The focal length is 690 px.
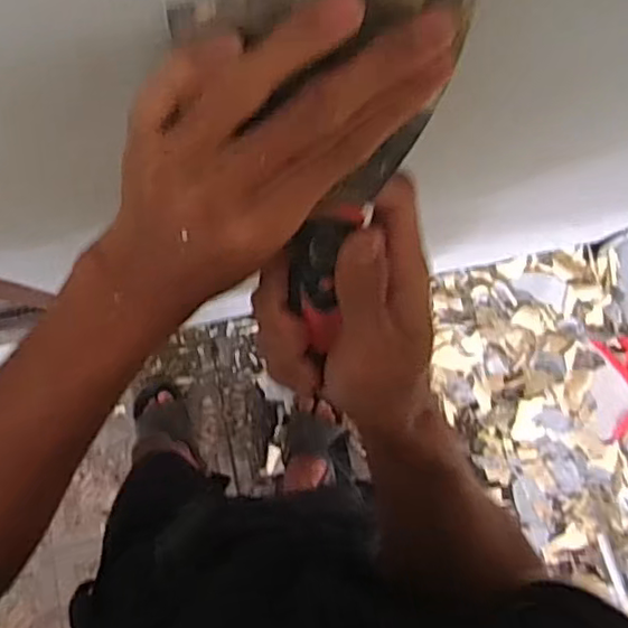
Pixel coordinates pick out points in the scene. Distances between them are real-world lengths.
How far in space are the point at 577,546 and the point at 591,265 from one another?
578 millimetres

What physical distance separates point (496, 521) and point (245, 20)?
358 millimetres

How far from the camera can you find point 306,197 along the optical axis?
0.239m

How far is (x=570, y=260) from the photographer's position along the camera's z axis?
4.773ft

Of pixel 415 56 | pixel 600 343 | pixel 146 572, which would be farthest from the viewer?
pixel 600 343

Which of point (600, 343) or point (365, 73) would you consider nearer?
point (365, 73)

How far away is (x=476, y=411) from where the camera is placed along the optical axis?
1.528m

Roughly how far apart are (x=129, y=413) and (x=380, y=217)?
4.248ft

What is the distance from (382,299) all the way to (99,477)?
1.347 meters

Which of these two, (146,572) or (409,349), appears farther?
(146,572)

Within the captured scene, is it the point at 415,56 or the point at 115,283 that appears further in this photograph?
the point at 115,283

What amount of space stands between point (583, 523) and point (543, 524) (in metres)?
0.081

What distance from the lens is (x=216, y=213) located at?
23.4 centimetres

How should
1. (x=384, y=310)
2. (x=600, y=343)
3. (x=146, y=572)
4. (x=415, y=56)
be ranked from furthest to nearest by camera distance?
(x=600, y=343)
(x=146, y=572)
(x=384, y=310)
(x=415, y=56)

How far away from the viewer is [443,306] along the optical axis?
4.950 feet

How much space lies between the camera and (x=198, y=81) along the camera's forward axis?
206 millimetres

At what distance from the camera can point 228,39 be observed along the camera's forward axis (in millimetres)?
200

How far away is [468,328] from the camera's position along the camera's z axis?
150.5 cm

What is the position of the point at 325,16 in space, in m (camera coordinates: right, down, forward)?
(0.004, -0.092, 0.201)

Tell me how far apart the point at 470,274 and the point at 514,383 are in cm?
24.6

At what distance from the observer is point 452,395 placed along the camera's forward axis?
153.0 centimetres

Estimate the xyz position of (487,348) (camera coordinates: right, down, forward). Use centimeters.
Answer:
(37.0, 6.6, 150.2)

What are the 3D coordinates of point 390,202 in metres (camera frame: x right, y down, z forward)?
(0.031, -0.046, 0.275)
